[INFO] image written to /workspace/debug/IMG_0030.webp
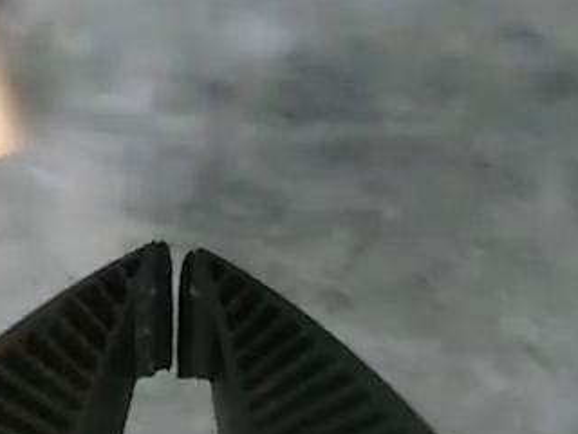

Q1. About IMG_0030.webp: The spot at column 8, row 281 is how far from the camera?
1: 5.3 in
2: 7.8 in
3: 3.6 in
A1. 1: 5.3 in

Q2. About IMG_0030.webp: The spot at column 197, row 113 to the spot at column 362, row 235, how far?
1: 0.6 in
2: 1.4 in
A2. 2: 1.4 in

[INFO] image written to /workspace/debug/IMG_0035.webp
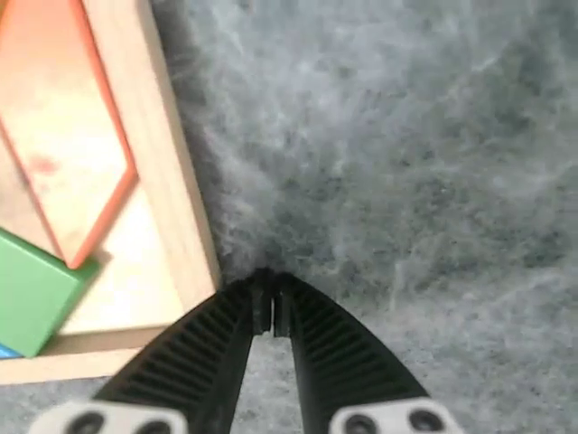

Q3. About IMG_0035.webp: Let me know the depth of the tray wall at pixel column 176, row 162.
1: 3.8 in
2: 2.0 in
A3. 1: 3.8 in

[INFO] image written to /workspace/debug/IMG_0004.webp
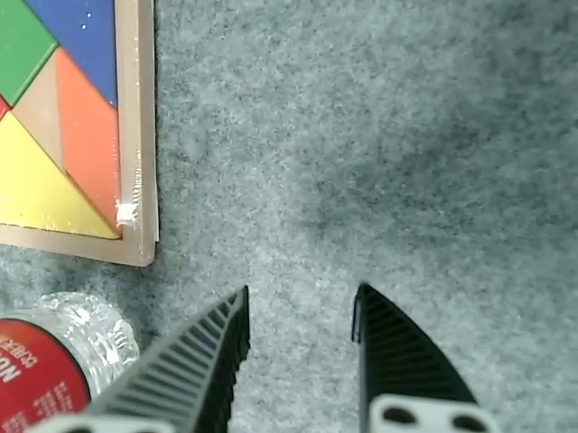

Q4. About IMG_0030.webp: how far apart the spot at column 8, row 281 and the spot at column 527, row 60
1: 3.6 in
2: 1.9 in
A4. 1: 3.6 in

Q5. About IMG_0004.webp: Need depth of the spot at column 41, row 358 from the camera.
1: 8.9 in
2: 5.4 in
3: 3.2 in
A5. 2: 5.4 in

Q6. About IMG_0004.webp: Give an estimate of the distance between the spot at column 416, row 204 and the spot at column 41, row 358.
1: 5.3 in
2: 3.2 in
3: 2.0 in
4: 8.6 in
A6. 1: 5.3 in

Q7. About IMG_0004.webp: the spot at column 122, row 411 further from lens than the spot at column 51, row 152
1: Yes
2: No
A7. 2: No

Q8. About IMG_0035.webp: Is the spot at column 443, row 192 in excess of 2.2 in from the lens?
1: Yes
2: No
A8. 1: Yes

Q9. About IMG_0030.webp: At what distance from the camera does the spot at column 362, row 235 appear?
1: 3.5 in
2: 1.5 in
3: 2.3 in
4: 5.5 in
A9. 4: 5.5 in

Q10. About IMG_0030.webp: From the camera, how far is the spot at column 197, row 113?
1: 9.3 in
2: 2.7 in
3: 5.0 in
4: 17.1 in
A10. 3: 5.0 in

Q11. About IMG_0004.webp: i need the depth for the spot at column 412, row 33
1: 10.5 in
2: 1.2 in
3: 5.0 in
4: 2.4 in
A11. 3: 5.0 in

